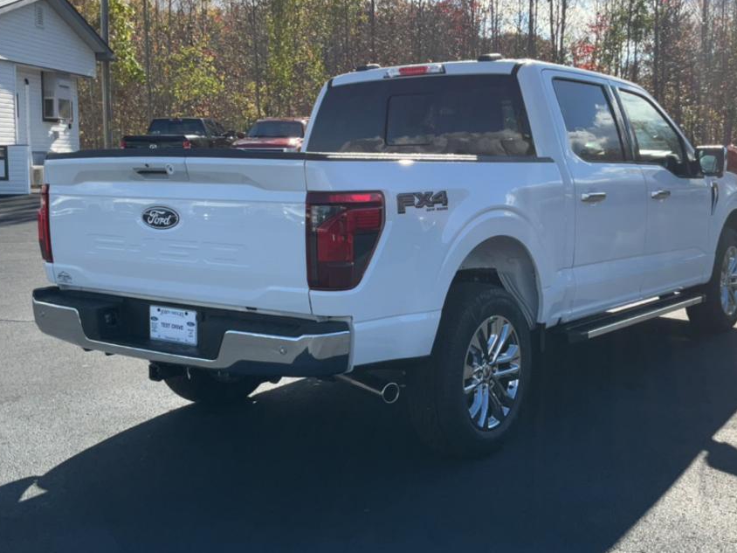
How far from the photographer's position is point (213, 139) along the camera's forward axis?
1131 inches

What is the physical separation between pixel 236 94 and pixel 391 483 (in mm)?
40503

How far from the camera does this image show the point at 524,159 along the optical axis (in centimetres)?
522

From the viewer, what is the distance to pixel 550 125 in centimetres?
562

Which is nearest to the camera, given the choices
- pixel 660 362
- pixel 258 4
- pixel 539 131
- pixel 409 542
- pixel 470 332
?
pixel 409 542

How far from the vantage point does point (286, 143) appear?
2356 centimetres

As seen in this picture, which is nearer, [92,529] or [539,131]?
[92,529]

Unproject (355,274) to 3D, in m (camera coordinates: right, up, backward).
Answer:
(-0.05, 0.01, -4.07)

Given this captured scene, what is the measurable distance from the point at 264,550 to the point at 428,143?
305cm

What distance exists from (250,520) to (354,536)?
1.61 ft

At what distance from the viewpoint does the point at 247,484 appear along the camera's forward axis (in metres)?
4.56

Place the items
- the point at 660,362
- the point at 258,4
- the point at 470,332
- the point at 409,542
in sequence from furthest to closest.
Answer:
the point at 258,4
the point at 660,362
the point at 470,332
the point at 409,542

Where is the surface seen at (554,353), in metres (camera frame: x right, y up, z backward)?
(1.45, -0.60, -7.42)

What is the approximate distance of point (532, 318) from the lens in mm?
5459

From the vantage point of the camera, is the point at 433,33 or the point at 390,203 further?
the point at 433,33

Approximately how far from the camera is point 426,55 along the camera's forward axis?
4027cm

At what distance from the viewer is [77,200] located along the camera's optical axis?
4.83 meters

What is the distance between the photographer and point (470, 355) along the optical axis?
15.8 feet

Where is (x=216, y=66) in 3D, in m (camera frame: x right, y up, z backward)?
(-7.23, 9.95, -45.63)

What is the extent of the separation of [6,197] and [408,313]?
1994 cm

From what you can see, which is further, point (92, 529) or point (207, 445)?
point (207, 445)

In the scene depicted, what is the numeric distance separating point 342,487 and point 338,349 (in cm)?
82

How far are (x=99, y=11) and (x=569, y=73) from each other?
34.5 meters
